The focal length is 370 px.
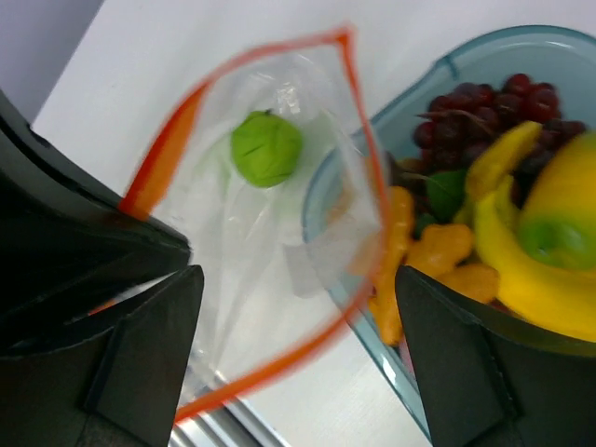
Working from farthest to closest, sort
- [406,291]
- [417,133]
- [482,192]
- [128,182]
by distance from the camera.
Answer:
[128,182] > [417,133] > [482,192] > [406,291]

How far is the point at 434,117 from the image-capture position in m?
0.259

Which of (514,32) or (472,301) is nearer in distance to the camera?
(472,301)

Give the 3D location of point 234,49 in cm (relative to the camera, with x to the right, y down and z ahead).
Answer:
(-7.8, -20.5, 41.8)

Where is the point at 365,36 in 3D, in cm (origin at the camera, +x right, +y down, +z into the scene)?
(6.5, -19.5, 37.1)

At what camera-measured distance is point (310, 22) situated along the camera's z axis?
1.282 feet

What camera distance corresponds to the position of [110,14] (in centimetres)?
48.3

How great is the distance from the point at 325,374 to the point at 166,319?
0.936 feet

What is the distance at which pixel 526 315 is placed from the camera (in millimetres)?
224

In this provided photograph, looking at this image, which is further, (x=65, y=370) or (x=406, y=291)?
(x=406, y=291)

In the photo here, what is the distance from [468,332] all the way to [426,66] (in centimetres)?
33.1

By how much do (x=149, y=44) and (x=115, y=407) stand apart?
0.491 meters

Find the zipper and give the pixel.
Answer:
(374, 175)

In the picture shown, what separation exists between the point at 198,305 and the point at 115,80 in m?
0.446

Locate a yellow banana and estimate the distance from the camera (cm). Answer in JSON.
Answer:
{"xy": [521, 270], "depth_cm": 22.8}

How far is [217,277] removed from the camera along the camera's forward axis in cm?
40.3

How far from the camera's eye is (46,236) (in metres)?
0.110

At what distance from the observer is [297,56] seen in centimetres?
39.0

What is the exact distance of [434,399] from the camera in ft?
0.351
